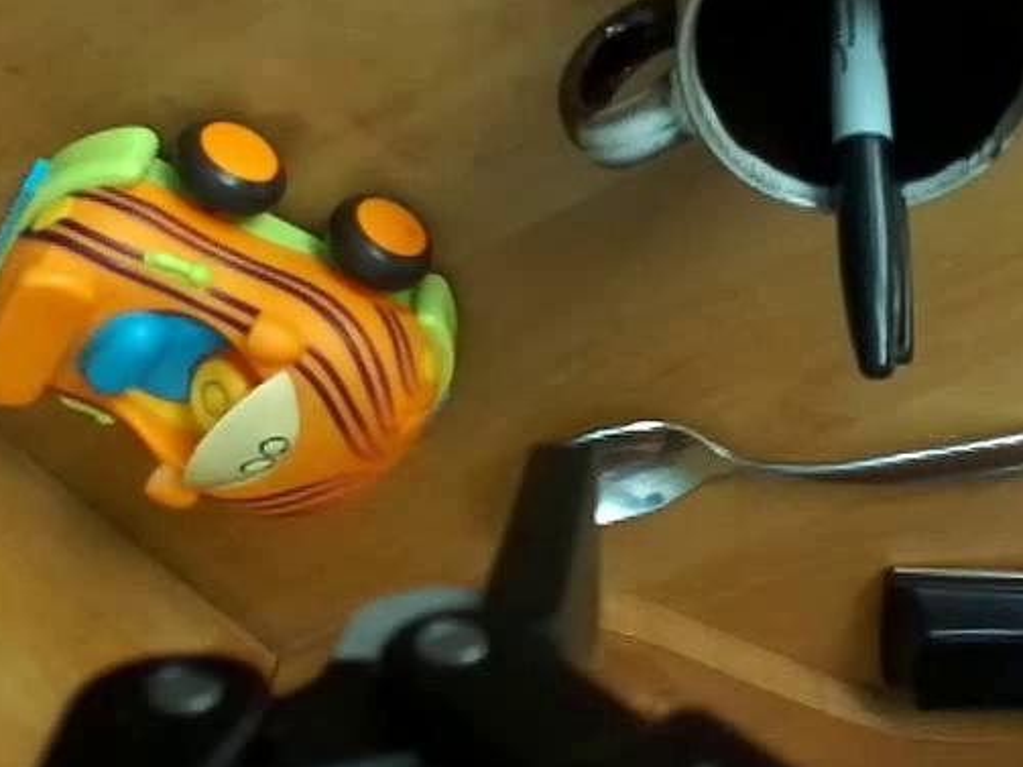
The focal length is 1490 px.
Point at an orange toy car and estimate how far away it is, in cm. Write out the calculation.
Location: (245, 338)
Edge pixels: (9, 218), (424, 425)
Size in the image = sqrt((424 - 9)**2 + (425 - 218)**2) = 464 px
Real size ~ 11.5 cm
Distance = focal length * real size / size in the image = 1490 * 11.5 / 464 = 36.9 cm
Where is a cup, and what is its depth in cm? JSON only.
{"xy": [696, 68], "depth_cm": 29.7}
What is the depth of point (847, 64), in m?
0.313
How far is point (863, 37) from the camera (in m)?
0.314
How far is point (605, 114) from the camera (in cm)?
30.8
